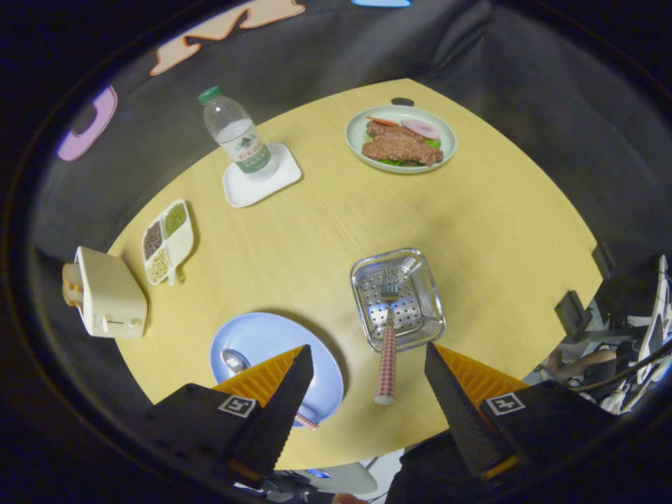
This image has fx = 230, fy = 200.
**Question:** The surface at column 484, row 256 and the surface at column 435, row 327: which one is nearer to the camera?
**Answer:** The surface at column 435, row 327.

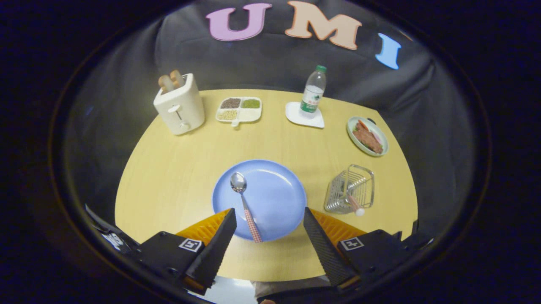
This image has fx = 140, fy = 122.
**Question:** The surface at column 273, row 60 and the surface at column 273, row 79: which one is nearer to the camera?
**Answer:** The surface at column 273, row 60.

